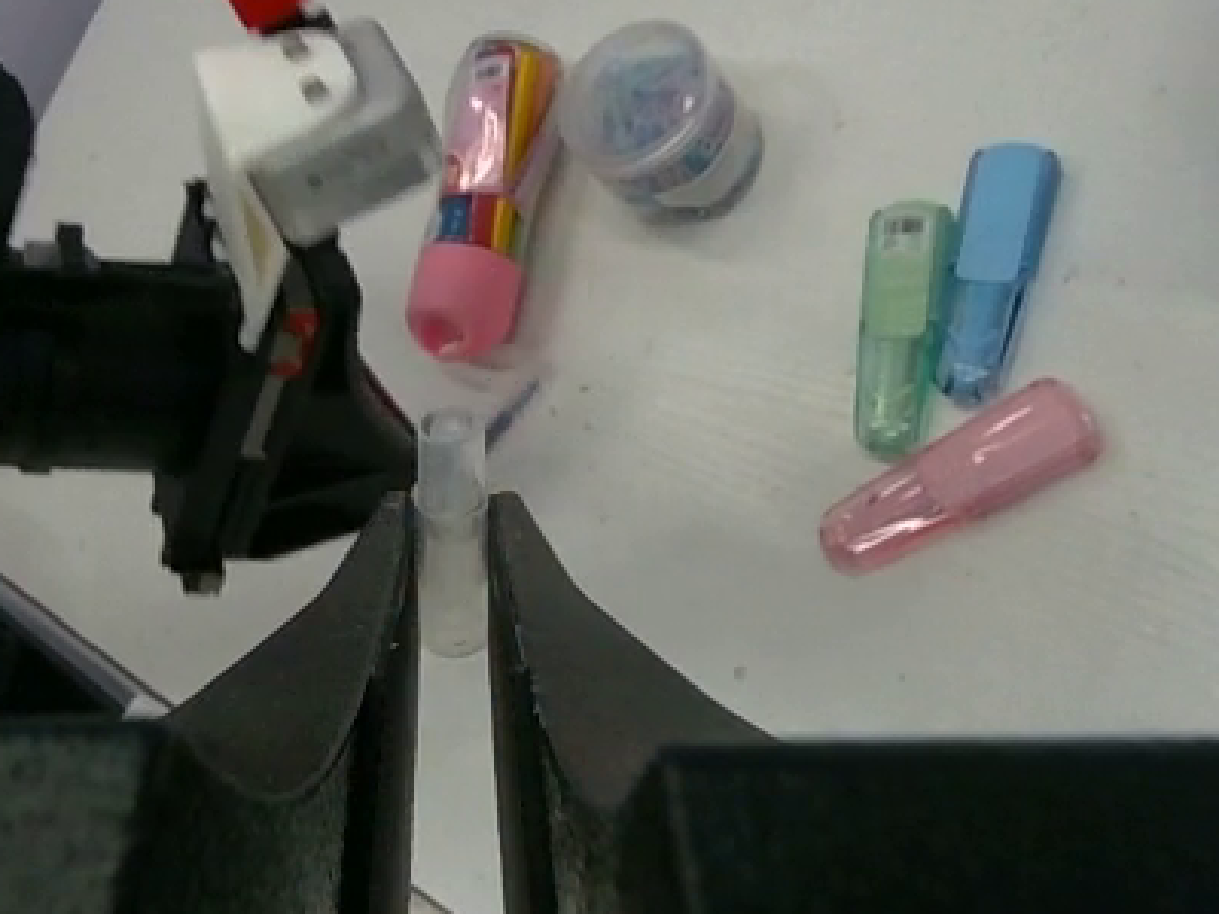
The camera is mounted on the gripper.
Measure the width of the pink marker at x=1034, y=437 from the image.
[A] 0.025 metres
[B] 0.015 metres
A
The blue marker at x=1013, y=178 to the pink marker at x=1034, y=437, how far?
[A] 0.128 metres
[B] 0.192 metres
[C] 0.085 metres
C
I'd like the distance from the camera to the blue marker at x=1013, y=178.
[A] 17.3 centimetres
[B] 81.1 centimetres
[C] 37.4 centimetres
C
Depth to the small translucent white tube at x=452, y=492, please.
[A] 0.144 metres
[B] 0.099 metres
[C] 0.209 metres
A
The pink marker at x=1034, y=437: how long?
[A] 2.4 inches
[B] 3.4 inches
B
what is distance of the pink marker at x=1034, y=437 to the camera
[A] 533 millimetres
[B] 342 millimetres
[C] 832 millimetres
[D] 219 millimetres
B
